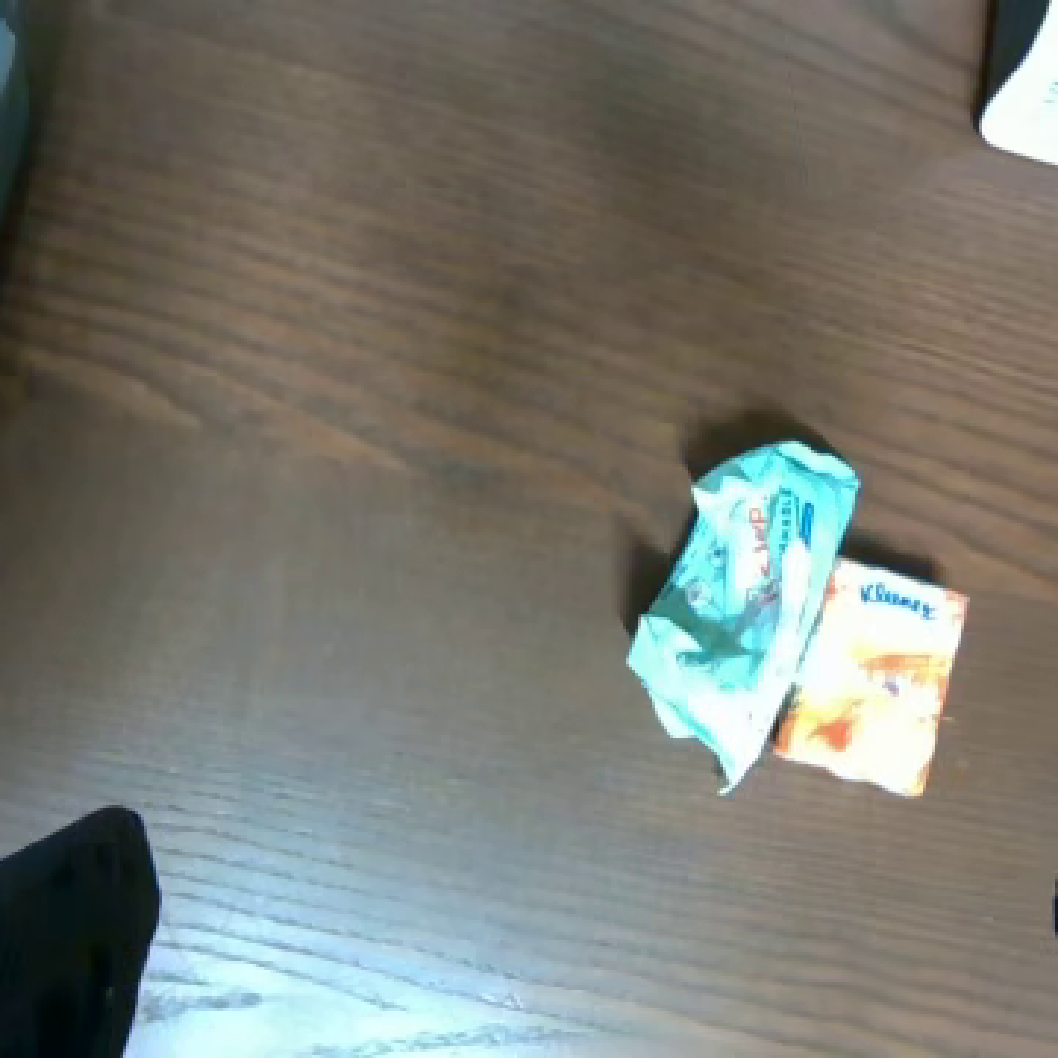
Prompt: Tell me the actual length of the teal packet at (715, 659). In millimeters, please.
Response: 106 mm.

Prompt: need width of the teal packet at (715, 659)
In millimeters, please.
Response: 48 mm.

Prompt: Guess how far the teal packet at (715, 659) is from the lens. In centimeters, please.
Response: 31 cm.

